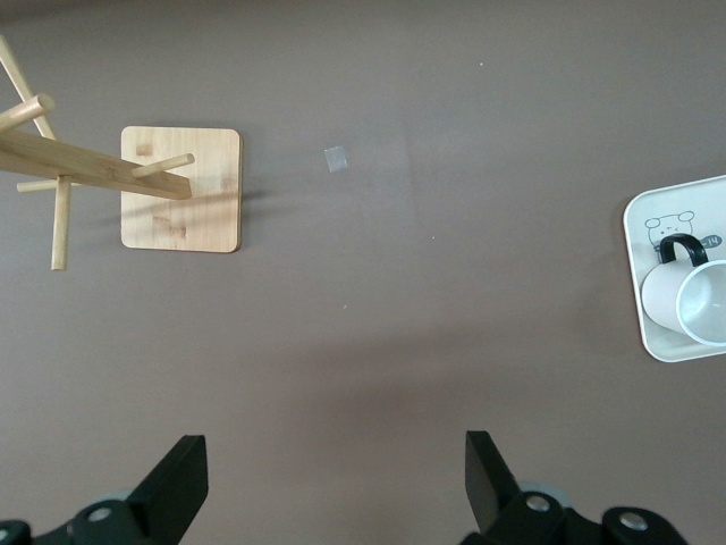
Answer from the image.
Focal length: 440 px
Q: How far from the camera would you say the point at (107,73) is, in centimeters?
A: About 58.2 cm.
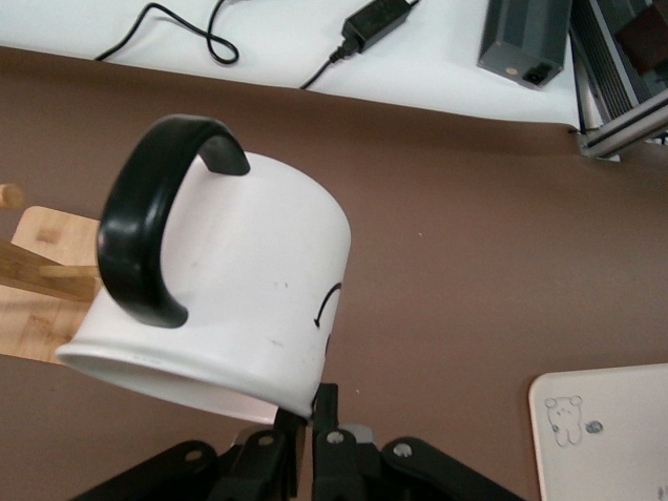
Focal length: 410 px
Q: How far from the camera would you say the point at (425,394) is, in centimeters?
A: About 51.5 cm.
